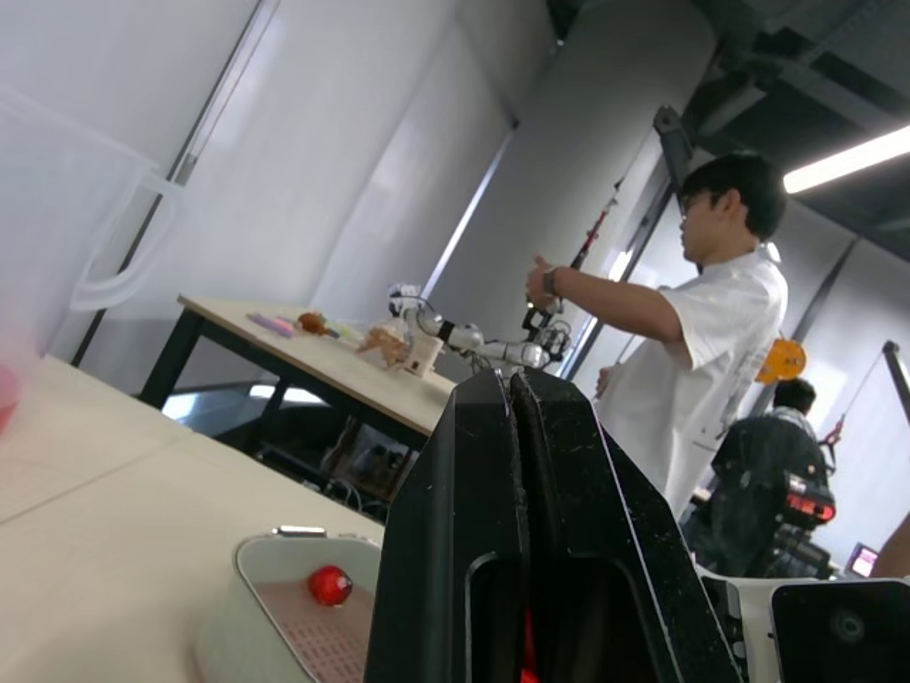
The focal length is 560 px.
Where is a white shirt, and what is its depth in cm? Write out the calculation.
Pixel: (668, 409)
Endpoints: (643, 343), (741, 397)
Apparent size = √((741 − 643)² + (397 − 343)²) = 112 px
Real size ≈ 23.0 cm
Depth = focal length × real size ÷ apparent size = 560 × 23.0 ÷ 112 = 115.0 cm
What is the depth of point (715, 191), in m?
1.16
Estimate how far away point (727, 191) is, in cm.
114.8
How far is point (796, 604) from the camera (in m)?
0.16
